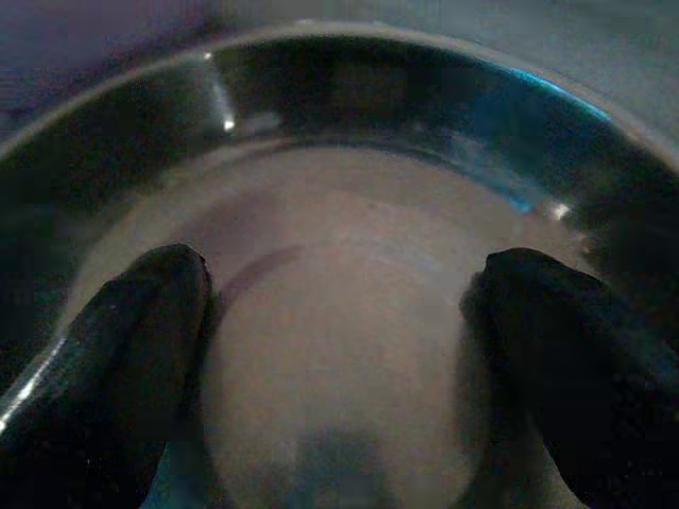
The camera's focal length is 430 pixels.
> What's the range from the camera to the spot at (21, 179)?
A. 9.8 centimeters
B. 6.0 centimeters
A
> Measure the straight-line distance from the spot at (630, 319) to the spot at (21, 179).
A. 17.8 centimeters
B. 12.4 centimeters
B
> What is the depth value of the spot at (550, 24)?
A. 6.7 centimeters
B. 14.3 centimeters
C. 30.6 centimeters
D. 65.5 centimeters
B
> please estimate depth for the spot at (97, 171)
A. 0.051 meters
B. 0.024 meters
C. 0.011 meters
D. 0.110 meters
D
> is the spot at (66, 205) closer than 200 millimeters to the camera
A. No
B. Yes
B
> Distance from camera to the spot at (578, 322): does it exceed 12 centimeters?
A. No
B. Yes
A
